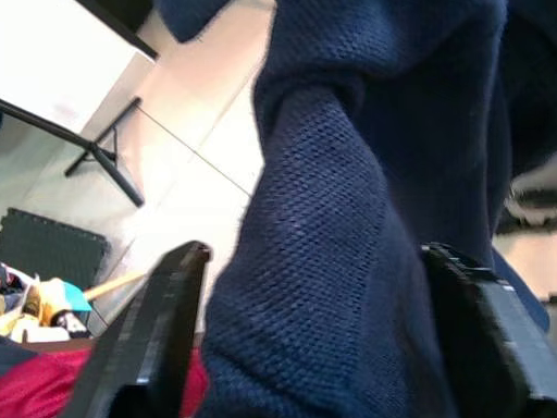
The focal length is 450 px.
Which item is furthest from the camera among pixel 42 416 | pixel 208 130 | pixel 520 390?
pixel 208 130

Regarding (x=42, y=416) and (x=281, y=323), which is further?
(x=42, y=416)

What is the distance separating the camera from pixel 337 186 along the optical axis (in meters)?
0.077

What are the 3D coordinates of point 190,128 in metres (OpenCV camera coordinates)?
(-0.217, -0.198, 1.094)

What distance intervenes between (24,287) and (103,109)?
52.7 centimetres

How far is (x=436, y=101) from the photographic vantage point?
10.3 centimetres

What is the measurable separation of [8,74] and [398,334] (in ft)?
3.716

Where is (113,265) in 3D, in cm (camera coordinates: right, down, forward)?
(-40.3, 13.7, 108.7)

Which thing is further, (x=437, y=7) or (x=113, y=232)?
(x=113, y=232)

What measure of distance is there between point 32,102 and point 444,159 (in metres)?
1.125

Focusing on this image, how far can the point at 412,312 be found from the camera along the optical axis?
0.306 feet

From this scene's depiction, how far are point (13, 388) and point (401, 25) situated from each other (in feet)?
1.556

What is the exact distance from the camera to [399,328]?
0.291 feet

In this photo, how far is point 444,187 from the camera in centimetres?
12.1

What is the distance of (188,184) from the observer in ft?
3.495

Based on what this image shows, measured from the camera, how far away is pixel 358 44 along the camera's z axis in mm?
77

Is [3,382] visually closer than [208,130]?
Yes

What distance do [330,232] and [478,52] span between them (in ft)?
0.169

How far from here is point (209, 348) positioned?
7.8 cm

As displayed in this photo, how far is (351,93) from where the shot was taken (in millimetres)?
81

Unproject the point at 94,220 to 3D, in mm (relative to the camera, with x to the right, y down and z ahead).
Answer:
(-470, 29, 1129)

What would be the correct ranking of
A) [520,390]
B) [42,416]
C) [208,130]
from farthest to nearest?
[208,130], [42,416], [520,390]

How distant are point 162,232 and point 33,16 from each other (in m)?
0.556
